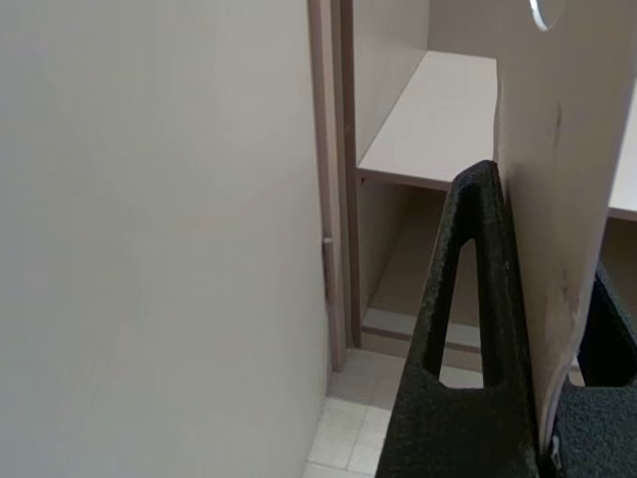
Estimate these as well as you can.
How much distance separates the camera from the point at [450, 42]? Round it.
54 inches
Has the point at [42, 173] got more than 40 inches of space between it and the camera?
nope
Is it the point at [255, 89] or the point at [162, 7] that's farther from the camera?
the point at [255, 89]
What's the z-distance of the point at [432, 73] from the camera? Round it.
52 inches
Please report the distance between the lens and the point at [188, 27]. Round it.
23 inches
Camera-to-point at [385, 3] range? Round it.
41 inches
